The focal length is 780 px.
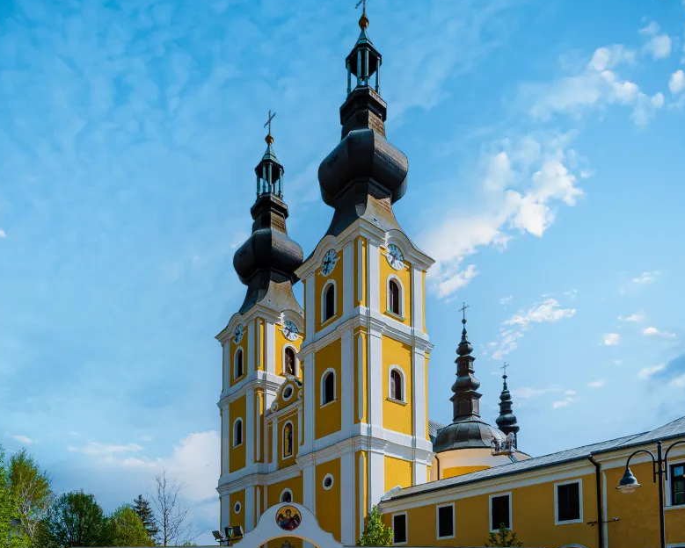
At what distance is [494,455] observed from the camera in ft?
171

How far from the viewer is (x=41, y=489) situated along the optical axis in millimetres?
55555

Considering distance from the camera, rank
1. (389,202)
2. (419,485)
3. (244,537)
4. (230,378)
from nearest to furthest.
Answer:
(244,537)
(419,485)
(389,202)
(230,378)

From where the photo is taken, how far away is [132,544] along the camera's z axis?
55858mm

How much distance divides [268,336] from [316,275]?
8228mm

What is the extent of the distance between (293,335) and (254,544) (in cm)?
2475

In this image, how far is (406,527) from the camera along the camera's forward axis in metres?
35.2

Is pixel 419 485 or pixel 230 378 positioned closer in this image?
pixel 419 485

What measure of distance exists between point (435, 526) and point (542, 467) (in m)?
7.00

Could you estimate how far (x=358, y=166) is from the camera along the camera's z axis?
142ft

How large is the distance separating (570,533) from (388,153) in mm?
23832

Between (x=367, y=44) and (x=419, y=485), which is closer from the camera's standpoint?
(x=419, y=485)

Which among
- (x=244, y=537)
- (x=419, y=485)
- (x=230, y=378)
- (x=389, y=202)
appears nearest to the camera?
(x=244, y=537)

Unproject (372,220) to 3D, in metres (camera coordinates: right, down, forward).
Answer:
(1.52, -2.72, 40.27)

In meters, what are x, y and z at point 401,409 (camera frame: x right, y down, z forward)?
(3.01, 6.96, 39.62)

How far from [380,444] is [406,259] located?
10.4 meters

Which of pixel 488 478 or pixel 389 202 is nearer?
pixel 488 478

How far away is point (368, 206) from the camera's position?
136 ft

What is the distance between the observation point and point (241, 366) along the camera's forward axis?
5192cm

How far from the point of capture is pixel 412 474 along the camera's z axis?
39.3 metres

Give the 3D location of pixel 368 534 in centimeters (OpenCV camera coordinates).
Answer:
(112, 1144, 3365)

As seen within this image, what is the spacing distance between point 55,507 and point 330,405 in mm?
27296

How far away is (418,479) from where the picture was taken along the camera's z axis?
3916 cm
